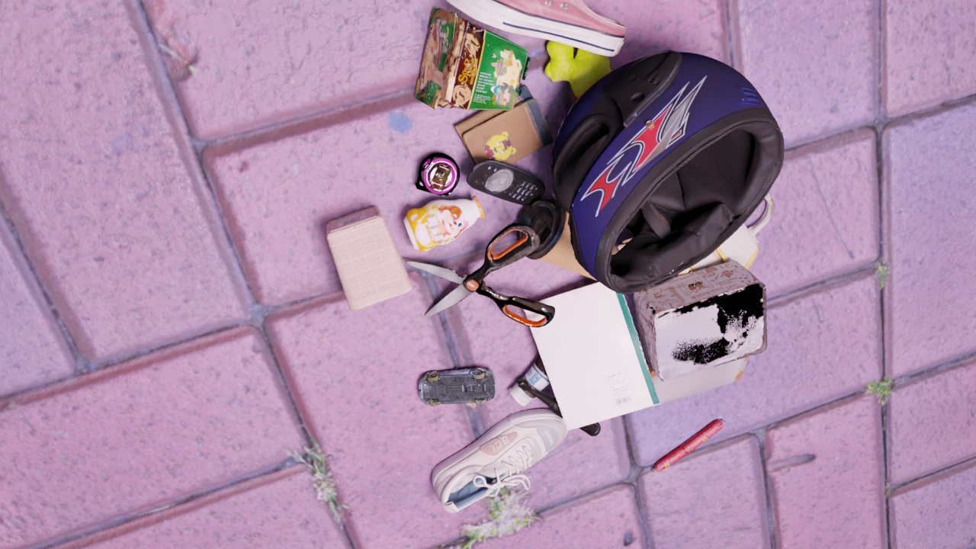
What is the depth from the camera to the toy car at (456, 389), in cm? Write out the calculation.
Edge pixels: (417, 387), (495, 385)
Actual size across the view: about 12.0 cm
Apparent size = sqrt((495 - 417)^2 + (387 - 385)^2) = 78 px
Focal length: about 700 px
Depth = focal length * actual size / apparent size = 700 * 12.0 / 78 = 107.7 cm
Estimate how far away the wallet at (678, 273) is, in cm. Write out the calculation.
Edge pixels: (618, 244), (691, 270)
Actual size across the view: about 11.6 cm
Apparent size = sqrt((691 - 618)^2 + (270 - 244)^2) = 77 px
Depth = focal length * actual size / apparent size = 700 * 11.6 / 77 = 105.5 cm
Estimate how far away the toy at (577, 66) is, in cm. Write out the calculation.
Edge pixels: (546, 51), (610, 70)
Actual size across the view: about 9.3 cm
Apparent size = sqrt((610 - 546)^2 + (70 - 51)^2) = 67 px
Depth = focal length * actual size / apparent size = 700 * 9.3 / 67 = 97.2 cm
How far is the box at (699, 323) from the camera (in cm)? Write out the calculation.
Edge pixels: (641, 343), (766, 305)
Actual size across the view: about 20.3 cm
Apparent size = sqrt((766 - 641)^2 + (343 - 305)^2) = 131 px
Depth = focal length * actual size / apparent size = 700 * 20.3 / 131 = 108.5 cm
